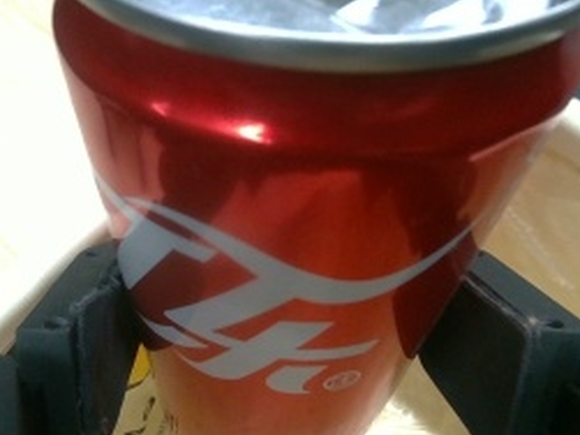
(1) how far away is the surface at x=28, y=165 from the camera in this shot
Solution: 0.280 m
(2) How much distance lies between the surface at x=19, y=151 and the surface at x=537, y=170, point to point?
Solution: 0.268 m
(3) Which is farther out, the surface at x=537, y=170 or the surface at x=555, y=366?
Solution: the surface at x=537, y=170
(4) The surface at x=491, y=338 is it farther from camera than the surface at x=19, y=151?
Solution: no
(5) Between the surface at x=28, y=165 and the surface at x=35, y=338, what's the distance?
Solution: 0.252 m
